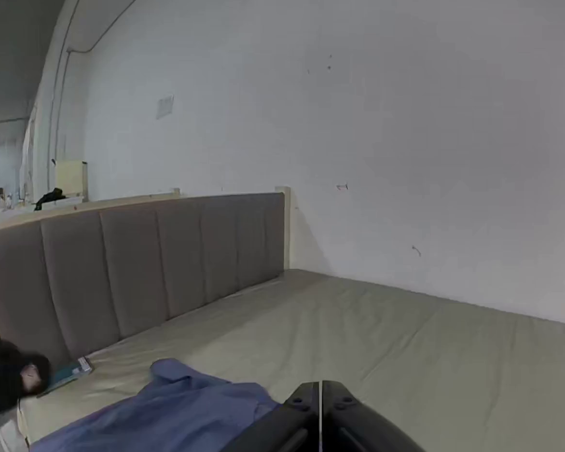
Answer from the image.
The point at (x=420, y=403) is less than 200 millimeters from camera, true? nope
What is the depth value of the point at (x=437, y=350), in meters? 0.560
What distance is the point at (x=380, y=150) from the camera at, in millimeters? 1009
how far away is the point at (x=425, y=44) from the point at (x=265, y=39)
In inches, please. 31.8
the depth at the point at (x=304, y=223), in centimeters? 124.8
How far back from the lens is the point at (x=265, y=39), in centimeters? 126.5
